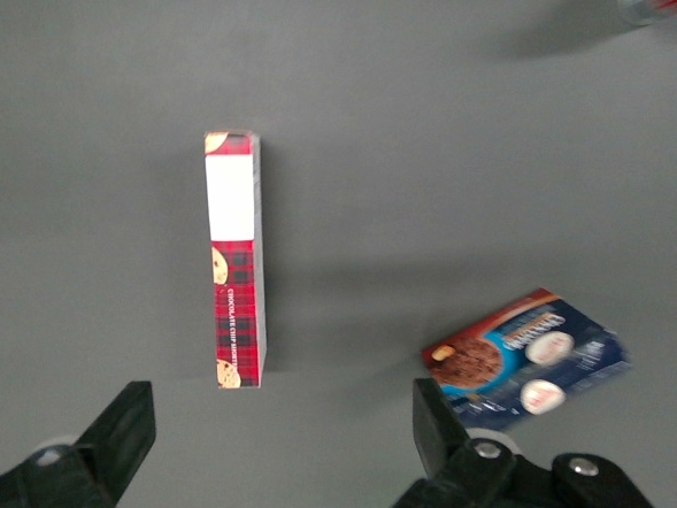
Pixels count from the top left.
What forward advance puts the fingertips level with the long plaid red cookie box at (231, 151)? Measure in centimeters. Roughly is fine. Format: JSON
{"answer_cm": 24}
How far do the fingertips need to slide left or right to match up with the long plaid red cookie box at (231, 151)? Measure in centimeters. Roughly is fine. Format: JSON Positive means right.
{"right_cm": -6}
